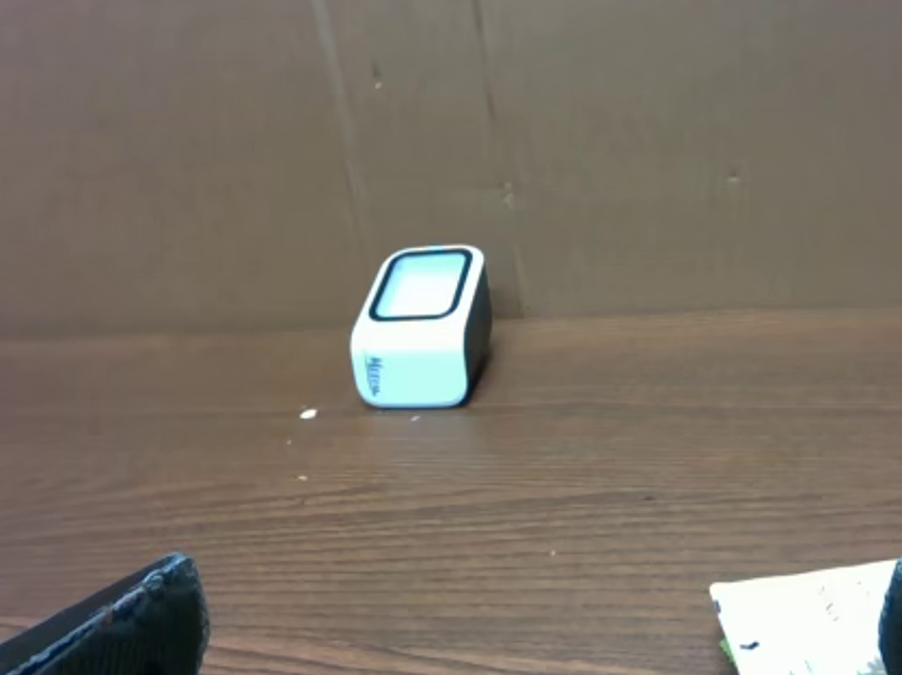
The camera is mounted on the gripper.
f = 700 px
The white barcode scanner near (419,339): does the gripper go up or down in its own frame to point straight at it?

down

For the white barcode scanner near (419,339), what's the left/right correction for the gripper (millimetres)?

left by 90

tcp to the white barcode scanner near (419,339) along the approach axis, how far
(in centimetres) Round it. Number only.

39

